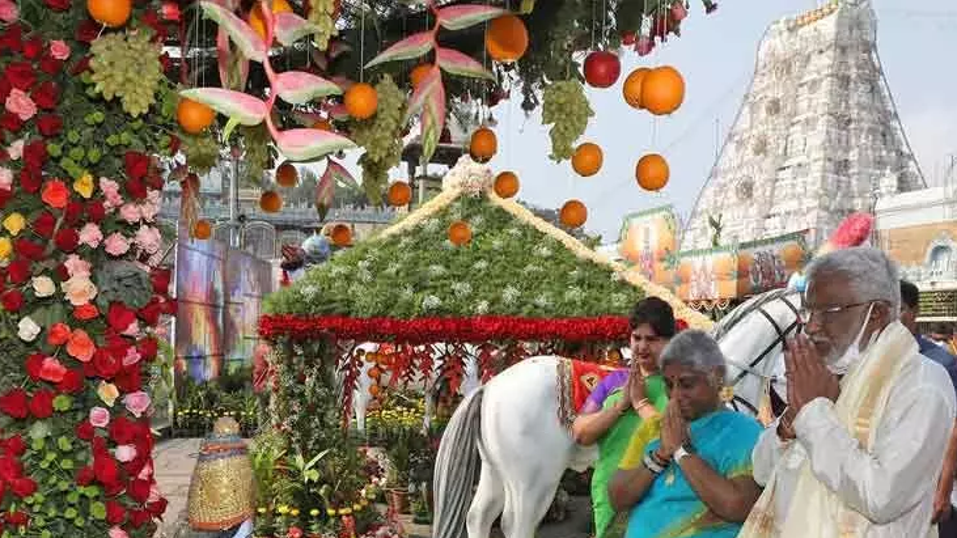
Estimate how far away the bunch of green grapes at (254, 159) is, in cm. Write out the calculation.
Edges: (255, 126), (260, 184)
Actual size ≈ 21.1 cm
Apparent size = √((260 - 255)² + (184 - 126)²) = 58 px
Focal length ≈ 890 px
Depth = focal length × actual size / apparent size = 890 × 21.1 / 58 = 323.8 cm
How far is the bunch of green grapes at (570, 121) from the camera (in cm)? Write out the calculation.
Edges: (550, 83), (568, 158)
Actual size ≈ 24.2 cm
Apparent size = √((568 - 550)² + (158 - 83)²) = 77 px
Depth = focal length × actual size / apparent size = 890 × 24.2 / 77 = 279.7 cm
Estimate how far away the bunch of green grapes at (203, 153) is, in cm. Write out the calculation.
Edges: (201, 133), (201, 174)
Actual size ≈ 14.4 cm
Apparent size = 174 - 133 = 41 px
Depth = focal length × actual size / apparent size = 890 × 14.4 / 41 = 312.6 cm
